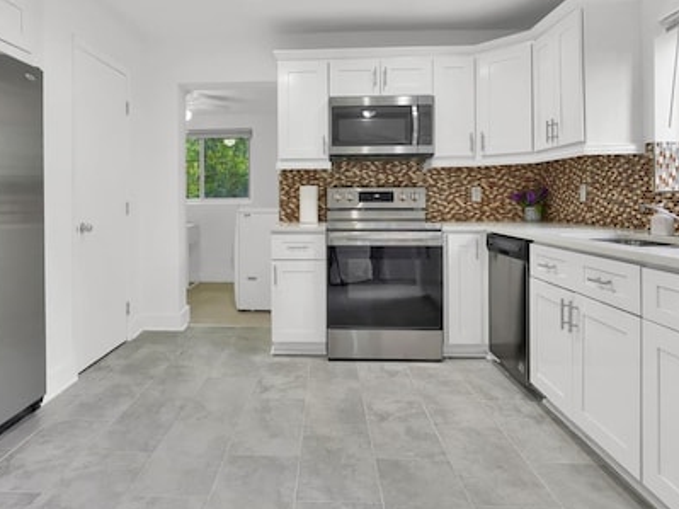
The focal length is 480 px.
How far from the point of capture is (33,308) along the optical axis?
232cm

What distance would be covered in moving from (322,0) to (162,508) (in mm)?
3003

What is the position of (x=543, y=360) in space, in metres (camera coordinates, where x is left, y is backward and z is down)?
(-1.03, -2.60, 0.52)

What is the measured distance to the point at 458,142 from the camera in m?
3.60

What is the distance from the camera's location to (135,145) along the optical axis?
3.69m

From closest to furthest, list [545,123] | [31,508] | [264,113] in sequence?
[31,508] < [545,123] < [264,113]

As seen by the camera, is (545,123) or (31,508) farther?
(545,123)

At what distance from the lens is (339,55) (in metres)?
3.46

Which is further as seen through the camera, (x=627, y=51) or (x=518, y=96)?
(x=518, y=96)

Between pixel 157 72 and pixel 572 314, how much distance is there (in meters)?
3.50

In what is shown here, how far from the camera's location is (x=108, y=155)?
322 centimetres

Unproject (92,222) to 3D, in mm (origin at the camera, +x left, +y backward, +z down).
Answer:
(1642, -3050, -221)

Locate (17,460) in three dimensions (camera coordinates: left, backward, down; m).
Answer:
(1.35, -1.99, 0.86)

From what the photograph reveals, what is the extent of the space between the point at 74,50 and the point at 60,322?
1.65 meters

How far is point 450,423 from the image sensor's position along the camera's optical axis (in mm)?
2470

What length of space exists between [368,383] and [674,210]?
186 centimetres

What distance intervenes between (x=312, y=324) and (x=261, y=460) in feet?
4.61

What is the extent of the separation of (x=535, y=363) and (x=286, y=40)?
9.66ft

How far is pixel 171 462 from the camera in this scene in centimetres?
202

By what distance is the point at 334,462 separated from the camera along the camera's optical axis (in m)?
2.07

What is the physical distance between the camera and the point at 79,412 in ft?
8.05

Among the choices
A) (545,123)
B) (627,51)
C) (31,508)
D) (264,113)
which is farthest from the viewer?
(264,113)

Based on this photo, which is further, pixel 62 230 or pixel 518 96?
pixel 518 96
